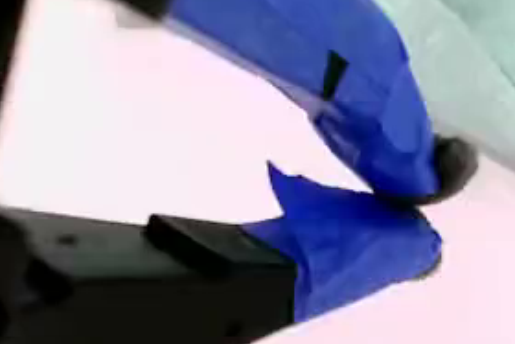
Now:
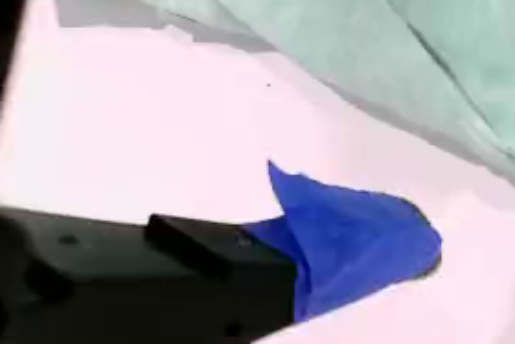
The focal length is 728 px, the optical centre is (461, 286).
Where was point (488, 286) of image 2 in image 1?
[514, 294]
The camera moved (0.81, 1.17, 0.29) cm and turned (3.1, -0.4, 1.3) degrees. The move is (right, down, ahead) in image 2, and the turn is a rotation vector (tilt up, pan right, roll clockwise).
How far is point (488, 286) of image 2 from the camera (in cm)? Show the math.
Match in image 1: (514, 294)
Lens distortion: small
Without the rotation = (514, 294) rotated by (-3.1, 0.4, -1.3) degrees = (520, 332)
Disparity in y = 332 - 286 = 46 px
Pixels from centre = 332 - 286 = 46 px
Depth = (focal length * move down - pixels from centre * move ahead) / disparity = (728 * 1.17 - 46 * 0.29) / 46 = (851.76 - 13.34) / 46 = 838.42 / 46 = 18.2 cm
